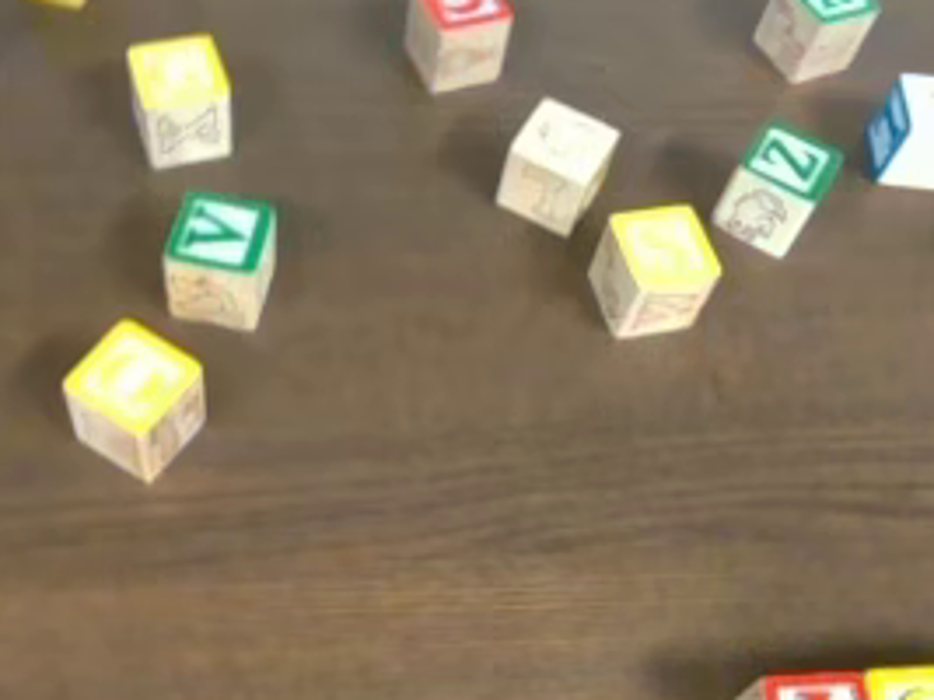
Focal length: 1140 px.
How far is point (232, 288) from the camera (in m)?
0.368
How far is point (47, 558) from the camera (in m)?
0.340
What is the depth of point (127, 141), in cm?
42.3
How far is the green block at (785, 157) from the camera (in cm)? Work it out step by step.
Actual size ≈ 3.1 cm
Edge pixels: (752, 141), (830, 180)
Size in the image = √((830 − 752)² + (180 − 141)²) = 87 px
Distance from the camera = focal length × actual size / size in the image = 1140 × 3.1 / 87 = 40.6 cm
